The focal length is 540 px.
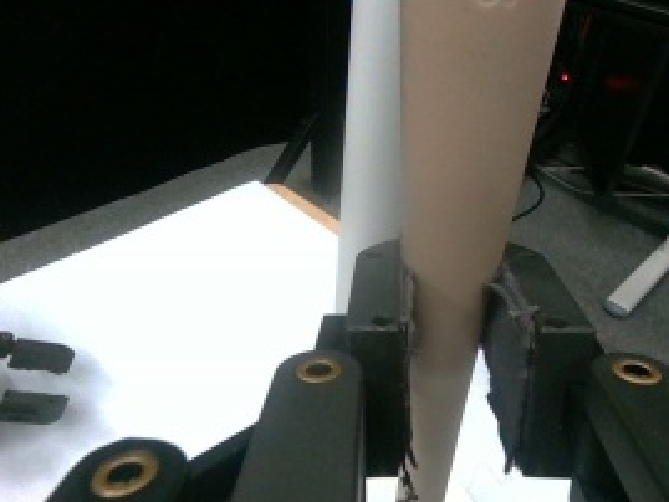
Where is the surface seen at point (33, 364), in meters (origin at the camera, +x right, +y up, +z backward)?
(-0.227, -0.087, -0.435)

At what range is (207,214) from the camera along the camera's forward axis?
0.66 meters

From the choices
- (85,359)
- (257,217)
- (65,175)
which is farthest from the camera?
(65,175)

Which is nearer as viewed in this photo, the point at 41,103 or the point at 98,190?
the point at 41,103

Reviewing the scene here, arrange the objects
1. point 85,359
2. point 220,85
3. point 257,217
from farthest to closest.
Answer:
point 220,85 > point 257,217 > point 85,359

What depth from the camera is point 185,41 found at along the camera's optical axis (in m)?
1.37

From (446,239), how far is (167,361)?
17.67 inches

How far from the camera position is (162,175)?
1.58 metres

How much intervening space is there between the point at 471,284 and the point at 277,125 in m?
1.71

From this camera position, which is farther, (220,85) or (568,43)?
(568,43)

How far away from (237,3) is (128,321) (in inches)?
44.26

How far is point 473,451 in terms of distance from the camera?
41.6 centimetres

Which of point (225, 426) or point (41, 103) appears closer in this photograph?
point (225, 426)

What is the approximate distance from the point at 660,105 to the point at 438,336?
6.723ft

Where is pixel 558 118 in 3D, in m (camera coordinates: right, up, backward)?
(0.827, 0.491, -1.924)

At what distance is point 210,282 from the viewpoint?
569mm

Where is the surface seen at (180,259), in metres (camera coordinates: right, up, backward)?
(-0.162, -0.010, -0.596)

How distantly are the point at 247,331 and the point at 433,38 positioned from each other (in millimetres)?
472

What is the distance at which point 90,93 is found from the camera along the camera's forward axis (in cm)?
126.8

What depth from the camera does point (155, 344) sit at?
1.656 feet

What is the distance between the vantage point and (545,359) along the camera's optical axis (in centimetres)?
7.2

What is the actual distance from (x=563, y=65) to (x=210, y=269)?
169.8cm

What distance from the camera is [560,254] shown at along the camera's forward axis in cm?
157.4
